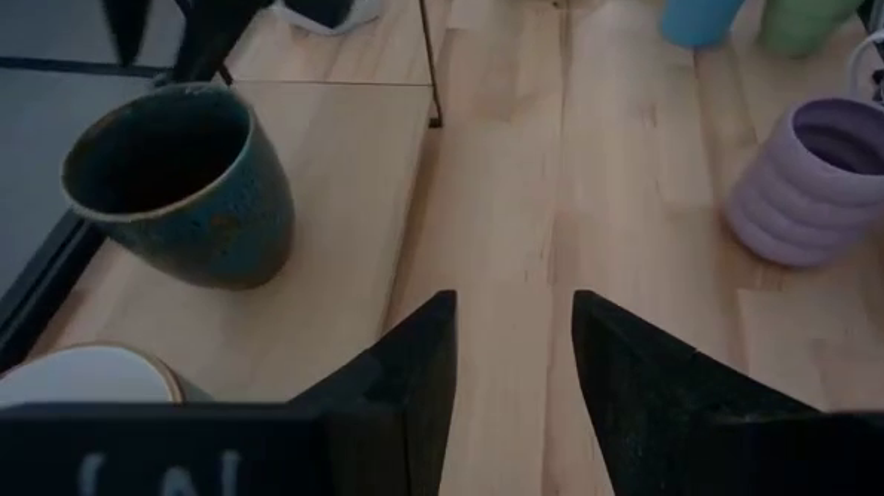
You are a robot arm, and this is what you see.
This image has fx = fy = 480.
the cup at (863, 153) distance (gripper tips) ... 36 centimeters
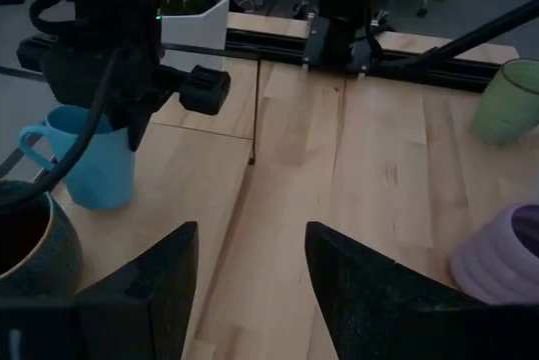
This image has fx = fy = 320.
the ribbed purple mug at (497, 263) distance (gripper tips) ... 33 centimeters
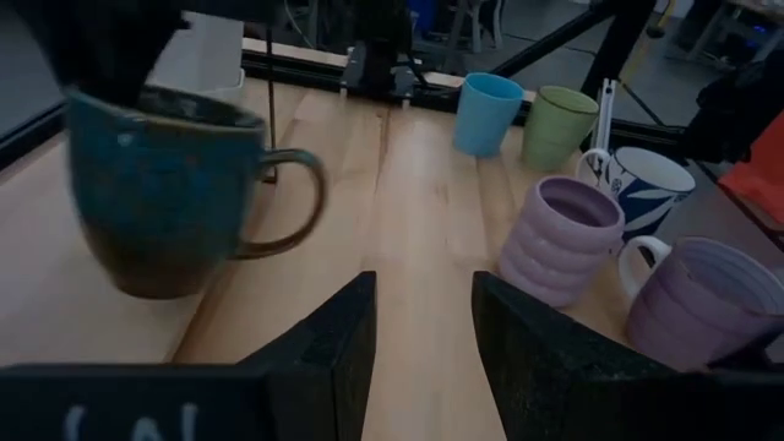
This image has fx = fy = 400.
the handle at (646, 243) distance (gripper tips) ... 34 centimeters
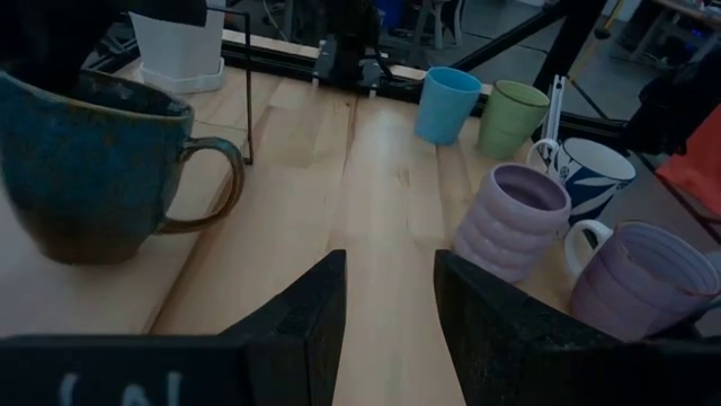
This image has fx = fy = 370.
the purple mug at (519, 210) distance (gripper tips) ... 26 centimeters
